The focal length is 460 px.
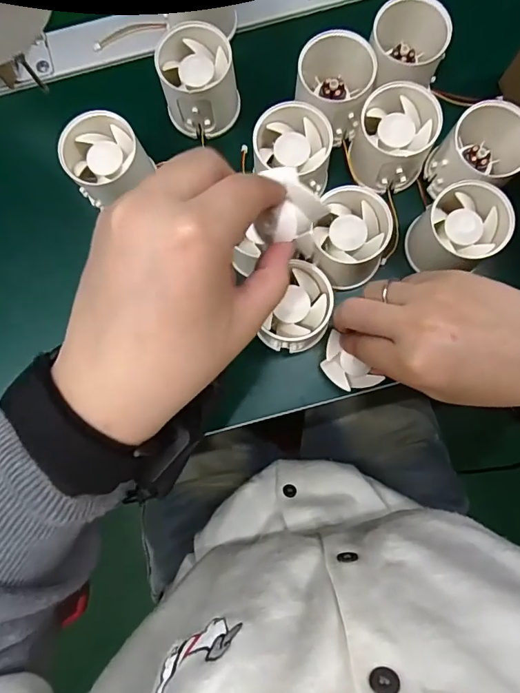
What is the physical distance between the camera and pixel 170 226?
5.63 inches

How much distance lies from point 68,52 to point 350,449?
456 millimetres

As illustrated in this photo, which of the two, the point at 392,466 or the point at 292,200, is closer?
the point at 292,200

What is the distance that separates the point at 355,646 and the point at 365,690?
20mm

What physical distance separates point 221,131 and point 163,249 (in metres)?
0.241

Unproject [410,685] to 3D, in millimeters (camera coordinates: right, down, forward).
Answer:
(63, 142, 191)

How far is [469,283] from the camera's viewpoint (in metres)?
0.239

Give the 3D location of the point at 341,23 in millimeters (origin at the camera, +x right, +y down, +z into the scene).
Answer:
(63, -253, 356)

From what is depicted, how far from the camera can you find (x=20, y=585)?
7.81 inches

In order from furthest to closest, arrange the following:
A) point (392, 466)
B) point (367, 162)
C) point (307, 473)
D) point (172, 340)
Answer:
point (392, 466)
point (307, 473)
point (367, 162)
point (172, 340)

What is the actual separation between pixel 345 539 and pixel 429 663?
111 mm

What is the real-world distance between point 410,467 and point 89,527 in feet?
1.145

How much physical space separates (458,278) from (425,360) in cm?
5.1

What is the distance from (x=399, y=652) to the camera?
203 millimetres

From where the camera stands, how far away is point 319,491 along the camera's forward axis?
432 mm

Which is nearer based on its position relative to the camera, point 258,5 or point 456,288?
point 456,288

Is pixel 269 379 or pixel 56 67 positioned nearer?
pixel 269 379

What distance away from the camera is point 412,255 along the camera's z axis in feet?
1.079

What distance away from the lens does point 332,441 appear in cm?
52.8

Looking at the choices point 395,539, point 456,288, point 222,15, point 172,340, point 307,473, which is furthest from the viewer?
point 307,473

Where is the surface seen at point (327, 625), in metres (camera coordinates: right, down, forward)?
(0.033, 0.135, 0.220)

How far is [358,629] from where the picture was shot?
0.217 metres

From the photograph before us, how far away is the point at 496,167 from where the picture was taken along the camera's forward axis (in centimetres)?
33.1
